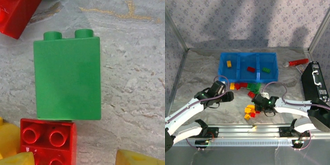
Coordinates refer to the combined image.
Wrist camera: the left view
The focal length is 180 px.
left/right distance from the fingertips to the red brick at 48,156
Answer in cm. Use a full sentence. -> The TCP must translate sideways to align with the red brick at 48,156, by 1.5 cm left.
